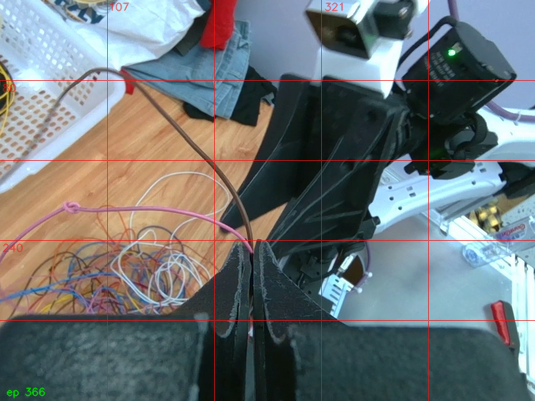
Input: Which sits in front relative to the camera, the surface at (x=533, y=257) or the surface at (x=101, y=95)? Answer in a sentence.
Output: Of the surface at (x=101, y=95) and the surface at (x=533, y=257), the one nearer the lens is the surface at (x=101, y=95).
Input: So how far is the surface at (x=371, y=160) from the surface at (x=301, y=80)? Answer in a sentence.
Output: As the crow flies, the surface at (x=371, y=160) to the surface at (x=301, y=80) is 7.5 cm.
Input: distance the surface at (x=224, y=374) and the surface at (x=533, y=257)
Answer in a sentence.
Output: The vector from the surface at (x=224, y=374) to the surface at (x=533, y=257) has a length of 257.6 cm.
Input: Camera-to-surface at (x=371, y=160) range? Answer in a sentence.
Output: Judging by eye, the surface at (x=371, y=160) is 23.8 cm from the camera.
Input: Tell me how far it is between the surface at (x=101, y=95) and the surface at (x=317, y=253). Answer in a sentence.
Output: From the surface at (x=101, y=95) to the surface at (x=317, y=253) it is 42.2 cm.
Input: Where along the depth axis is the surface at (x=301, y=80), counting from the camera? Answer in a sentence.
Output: The camera is separated from the surface at (x=301, y=80) by 25.4 cm.
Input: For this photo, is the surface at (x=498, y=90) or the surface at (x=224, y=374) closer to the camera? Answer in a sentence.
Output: Depth-wise, of the surface at (x=498, y=90) and the surface at (x=224, y=374), the nearer is the surface at (x=224, y=374).
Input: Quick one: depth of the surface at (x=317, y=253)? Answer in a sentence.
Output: Judging by eye, the surface at (x=317, y=253) is 61.5 cm from the camera.
